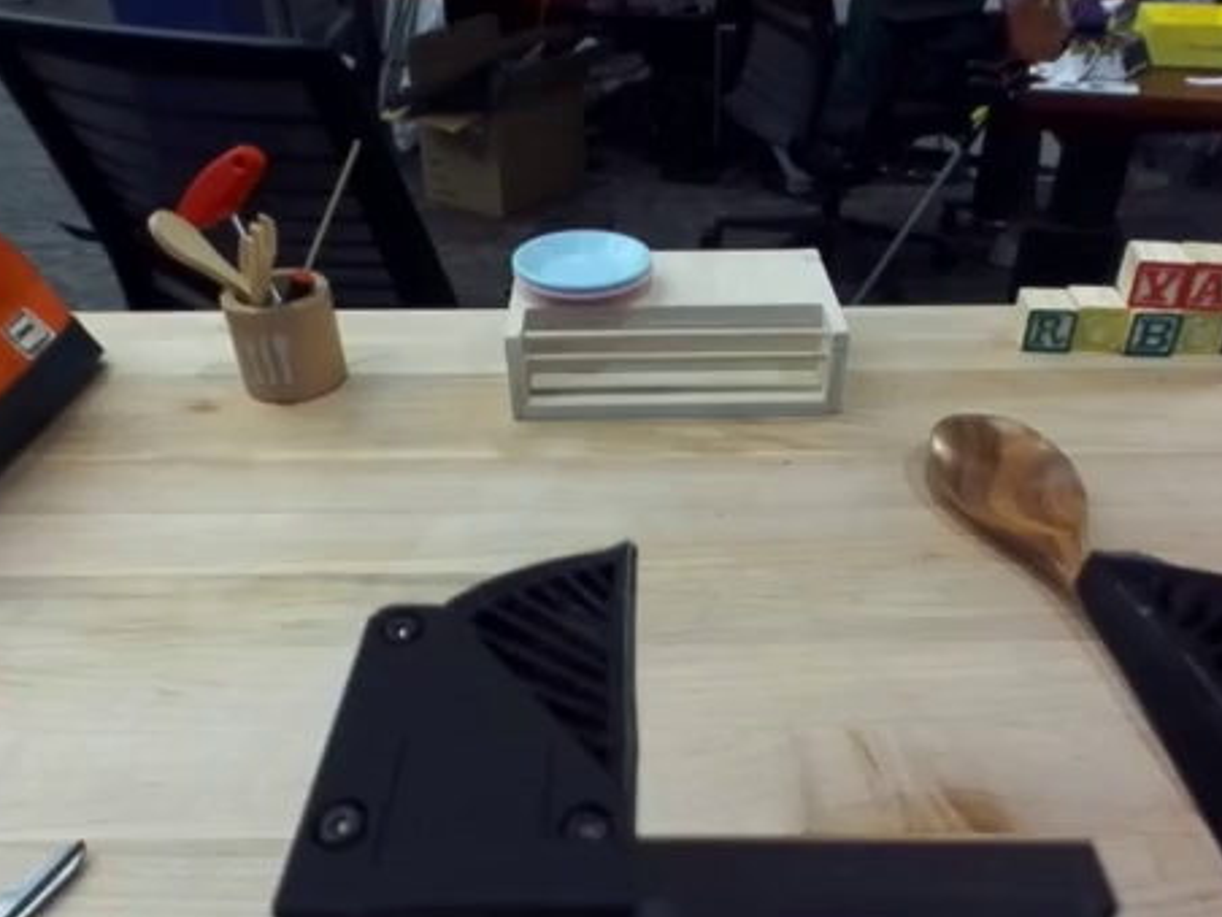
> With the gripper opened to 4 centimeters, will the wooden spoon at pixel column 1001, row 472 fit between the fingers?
nope
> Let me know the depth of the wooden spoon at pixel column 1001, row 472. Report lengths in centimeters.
around 47.3 centimeters
